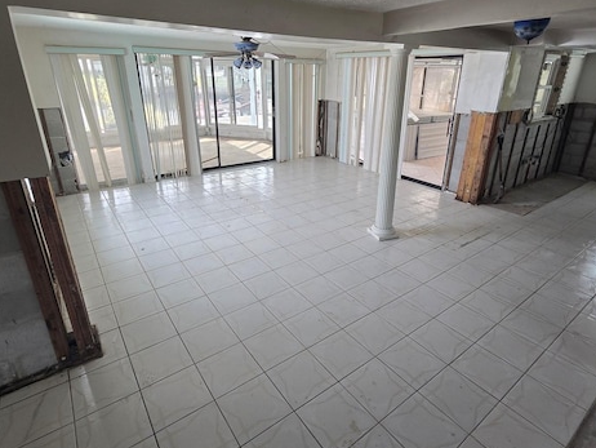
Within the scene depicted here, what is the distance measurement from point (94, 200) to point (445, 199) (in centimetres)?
535

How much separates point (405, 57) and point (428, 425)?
300cm

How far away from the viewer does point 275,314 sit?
9.05ft

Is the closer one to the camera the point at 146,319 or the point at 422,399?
the point at 422,399

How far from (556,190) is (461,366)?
507 centimetres

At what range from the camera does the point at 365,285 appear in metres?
3.09

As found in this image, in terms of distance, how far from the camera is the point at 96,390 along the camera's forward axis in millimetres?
2159

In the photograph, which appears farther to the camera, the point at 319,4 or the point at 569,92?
the point at 569,92

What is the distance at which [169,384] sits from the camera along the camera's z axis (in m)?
2.19

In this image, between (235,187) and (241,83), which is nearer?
(235,187)

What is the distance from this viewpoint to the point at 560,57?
5268 mm

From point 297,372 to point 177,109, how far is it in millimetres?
4763

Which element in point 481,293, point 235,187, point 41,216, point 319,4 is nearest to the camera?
point 41,216

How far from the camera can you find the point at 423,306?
284 centimetres

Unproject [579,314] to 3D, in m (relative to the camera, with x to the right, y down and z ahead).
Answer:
(2.36, 0.74, 2.78)

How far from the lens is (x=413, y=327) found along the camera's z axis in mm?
2624

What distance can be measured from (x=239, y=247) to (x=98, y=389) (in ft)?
6.04

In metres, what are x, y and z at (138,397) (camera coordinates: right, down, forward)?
(-0.96, 1.04, 2.12)

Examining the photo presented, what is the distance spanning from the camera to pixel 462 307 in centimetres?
283

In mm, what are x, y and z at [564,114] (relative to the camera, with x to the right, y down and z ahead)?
(5159, -2136, 6138)

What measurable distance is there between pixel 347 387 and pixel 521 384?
1126mm

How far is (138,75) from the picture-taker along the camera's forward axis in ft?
16.3

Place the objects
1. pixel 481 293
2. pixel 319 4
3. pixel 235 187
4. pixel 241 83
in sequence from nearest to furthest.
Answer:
pixel 319 4 < pixel 481 293 < pixel 235 187 < pixel 241 83
